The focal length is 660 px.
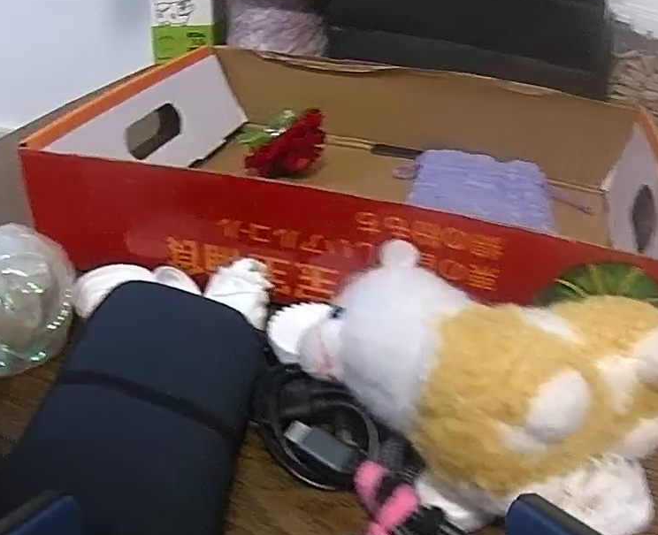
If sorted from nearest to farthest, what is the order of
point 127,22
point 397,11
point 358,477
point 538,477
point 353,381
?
point 538,477
point 358,477
point 353,381
point 397,11
point 127,22

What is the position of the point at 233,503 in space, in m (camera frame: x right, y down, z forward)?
(-0.033, 0.083, 0.220)

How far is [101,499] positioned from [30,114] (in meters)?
0.954

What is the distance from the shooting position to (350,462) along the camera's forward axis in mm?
214

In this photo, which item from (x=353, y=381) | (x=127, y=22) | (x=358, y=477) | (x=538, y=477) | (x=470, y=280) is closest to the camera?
(x=538, y=477)

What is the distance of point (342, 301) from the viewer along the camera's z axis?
25.0 centimetres

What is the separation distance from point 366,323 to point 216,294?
3.54 inches

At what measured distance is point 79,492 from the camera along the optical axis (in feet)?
0.588

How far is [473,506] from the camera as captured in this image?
191mm

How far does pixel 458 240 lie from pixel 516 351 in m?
0.087

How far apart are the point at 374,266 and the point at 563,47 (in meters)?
0.385

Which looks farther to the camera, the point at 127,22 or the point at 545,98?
the point at 127,22

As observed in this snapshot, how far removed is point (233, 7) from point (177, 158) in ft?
0.997

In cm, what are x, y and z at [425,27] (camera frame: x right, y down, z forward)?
(9.2, -22.7, 58.8)

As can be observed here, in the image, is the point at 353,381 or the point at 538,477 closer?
the point at 538,477

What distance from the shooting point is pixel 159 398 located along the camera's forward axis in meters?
0.216

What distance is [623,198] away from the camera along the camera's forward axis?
0.400 metres

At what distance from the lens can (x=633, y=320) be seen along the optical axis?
0.202 metres

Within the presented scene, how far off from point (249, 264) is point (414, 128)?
23.4 cm

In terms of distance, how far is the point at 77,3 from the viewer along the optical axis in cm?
84.4

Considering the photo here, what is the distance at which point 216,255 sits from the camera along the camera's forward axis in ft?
1.002

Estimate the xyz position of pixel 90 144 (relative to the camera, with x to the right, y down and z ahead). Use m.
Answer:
(-0.135, -0.073, 0.357)

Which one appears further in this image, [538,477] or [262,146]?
[262,146]
